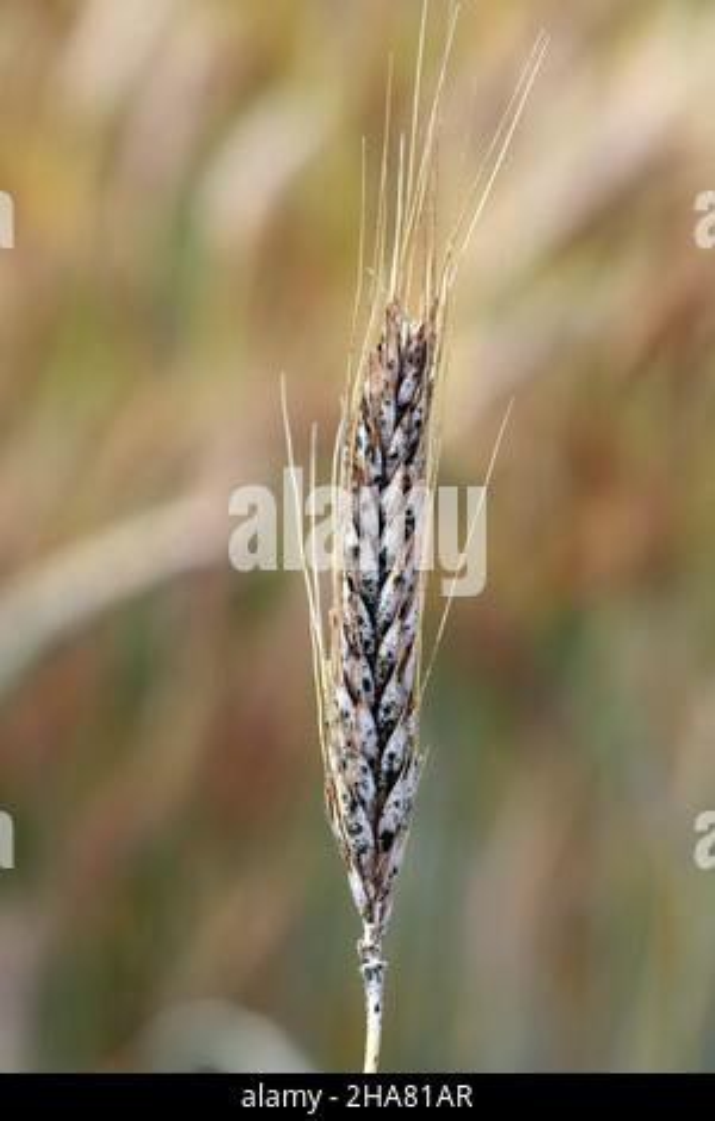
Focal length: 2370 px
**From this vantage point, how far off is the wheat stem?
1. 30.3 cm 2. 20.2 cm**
1

